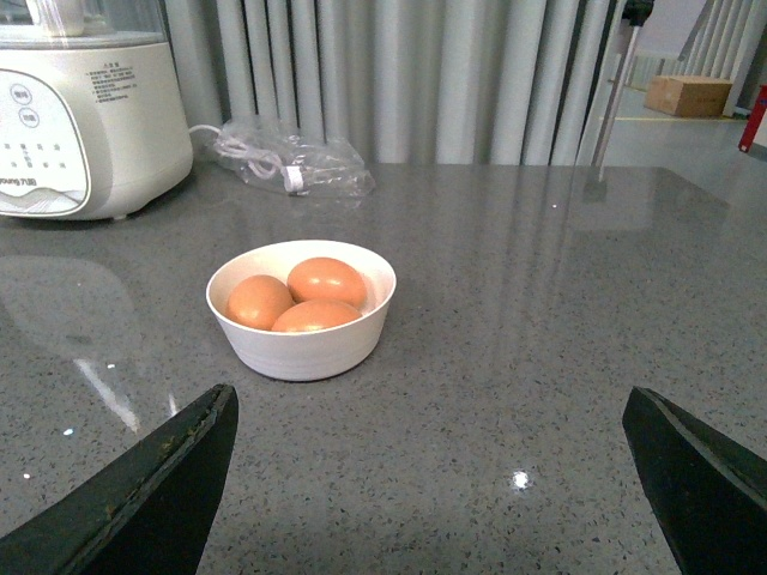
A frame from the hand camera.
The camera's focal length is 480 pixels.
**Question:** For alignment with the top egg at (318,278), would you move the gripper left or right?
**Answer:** left

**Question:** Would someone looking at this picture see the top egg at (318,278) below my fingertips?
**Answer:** no

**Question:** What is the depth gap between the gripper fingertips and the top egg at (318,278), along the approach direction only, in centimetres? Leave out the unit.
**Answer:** 21.2

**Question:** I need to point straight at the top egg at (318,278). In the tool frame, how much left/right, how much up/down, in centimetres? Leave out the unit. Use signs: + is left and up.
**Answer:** (5.4, -8.5)

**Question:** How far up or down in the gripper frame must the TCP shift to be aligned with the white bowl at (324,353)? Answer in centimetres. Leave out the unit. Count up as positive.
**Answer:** -9.6

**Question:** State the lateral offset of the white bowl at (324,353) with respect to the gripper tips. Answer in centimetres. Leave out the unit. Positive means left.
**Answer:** 4.3

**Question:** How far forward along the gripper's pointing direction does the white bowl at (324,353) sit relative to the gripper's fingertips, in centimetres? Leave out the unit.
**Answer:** 14.3

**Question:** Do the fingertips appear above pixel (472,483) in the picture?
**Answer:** yes

